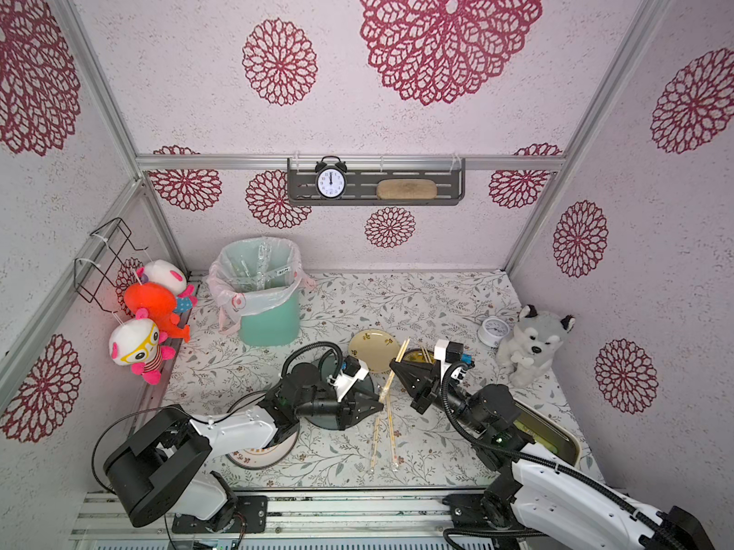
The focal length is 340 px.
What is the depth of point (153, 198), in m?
1.02
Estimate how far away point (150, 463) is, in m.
0.46
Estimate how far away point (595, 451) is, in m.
0.87
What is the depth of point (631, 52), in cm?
74.3
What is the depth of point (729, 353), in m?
0.59
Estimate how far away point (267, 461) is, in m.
0.82
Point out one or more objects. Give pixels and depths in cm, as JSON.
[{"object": "small white alarm clock", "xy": [493, 329], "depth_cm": 103.4}, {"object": "white plush with yellow glasses", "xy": [138, 343], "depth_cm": 81.1}, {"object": "green trash bin", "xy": [258, 278], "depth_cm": 92.3}, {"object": "wooden brush on shelf", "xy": [386, 189], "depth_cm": 92.5}, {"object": "pink white plush toy", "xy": [160, 272], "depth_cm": 95.6}, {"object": "grey husky plush toy", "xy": [531, 349], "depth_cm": 85.5}]
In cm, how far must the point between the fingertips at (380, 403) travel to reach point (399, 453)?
18.5
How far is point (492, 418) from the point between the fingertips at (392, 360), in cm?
20.5
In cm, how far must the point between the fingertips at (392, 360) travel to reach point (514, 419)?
23.3
